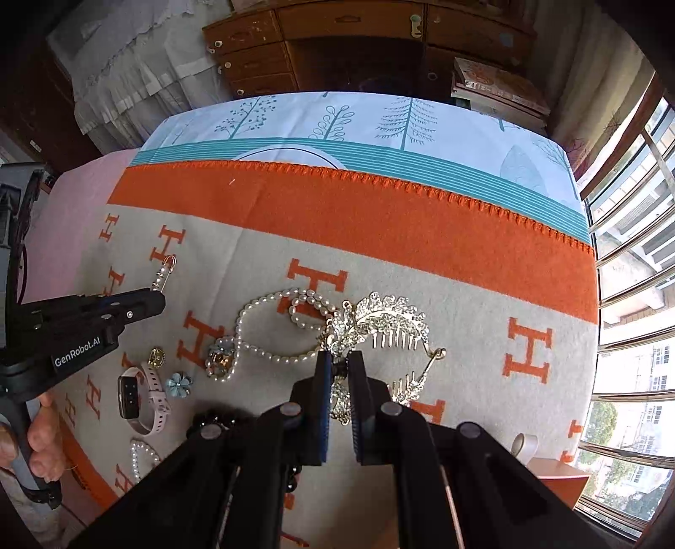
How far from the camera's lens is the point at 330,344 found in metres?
0.133

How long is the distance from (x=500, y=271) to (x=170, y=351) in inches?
11.32

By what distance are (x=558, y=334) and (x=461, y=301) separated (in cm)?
9.6

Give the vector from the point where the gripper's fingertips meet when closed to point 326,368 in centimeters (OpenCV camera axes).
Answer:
(-0.6, -0.4, -2.3)

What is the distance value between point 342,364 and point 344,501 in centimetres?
11.6

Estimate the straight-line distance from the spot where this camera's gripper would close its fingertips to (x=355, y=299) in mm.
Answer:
63

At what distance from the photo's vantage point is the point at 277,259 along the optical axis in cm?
20.1

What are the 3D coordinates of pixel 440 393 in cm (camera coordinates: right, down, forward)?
(7.0, 7.0, 15.7)

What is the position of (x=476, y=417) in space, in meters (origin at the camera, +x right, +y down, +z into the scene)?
(0.097, 0.089, 0.147)

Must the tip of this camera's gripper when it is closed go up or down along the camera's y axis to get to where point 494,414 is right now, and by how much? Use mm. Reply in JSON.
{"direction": "down", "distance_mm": 52}

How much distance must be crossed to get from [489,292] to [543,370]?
7.9 cm

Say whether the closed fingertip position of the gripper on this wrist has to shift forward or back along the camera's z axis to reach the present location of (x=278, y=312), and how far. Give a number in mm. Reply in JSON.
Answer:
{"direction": "forward", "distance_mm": 59}

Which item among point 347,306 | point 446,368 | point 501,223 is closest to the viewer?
point 347,306

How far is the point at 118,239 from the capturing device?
248mm

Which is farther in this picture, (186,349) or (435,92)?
(435,92)

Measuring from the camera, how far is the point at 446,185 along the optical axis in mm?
201

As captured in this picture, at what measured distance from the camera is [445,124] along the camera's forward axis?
0.734ft

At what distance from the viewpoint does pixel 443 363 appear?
0.532 ft

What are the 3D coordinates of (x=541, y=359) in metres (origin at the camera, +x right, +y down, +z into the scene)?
(0.157, 0.053, 0.149)

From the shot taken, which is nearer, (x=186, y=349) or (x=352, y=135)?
(x=186, y=349)

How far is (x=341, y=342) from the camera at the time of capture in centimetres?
13.3

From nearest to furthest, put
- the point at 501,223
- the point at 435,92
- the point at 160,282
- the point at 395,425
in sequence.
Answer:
the point at 395,425 < the point at 501,223 < the point at 160,282 < the point at 435,92

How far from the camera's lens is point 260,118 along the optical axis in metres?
0.265

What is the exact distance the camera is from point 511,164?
200 mm

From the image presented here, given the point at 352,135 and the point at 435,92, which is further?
the point at 435,92

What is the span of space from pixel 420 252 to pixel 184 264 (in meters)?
0.210

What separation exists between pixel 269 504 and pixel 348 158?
0.826 feet
